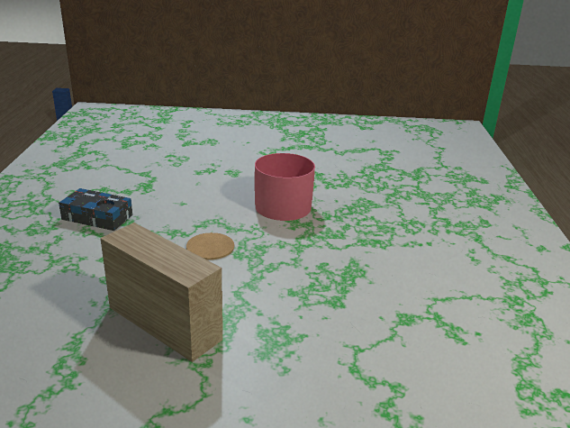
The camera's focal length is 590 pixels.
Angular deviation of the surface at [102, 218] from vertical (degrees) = 0
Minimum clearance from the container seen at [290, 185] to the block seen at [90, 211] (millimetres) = 243
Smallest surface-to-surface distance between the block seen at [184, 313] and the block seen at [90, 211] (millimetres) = 202
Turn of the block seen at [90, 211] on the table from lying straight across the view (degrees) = 18
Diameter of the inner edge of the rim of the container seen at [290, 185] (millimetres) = 116
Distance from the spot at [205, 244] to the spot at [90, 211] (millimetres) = 231
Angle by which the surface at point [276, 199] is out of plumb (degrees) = 1
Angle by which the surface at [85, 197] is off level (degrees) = 1
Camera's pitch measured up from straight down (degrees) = 61
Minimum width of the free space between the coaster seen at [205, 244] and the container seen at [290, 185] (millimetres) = 108
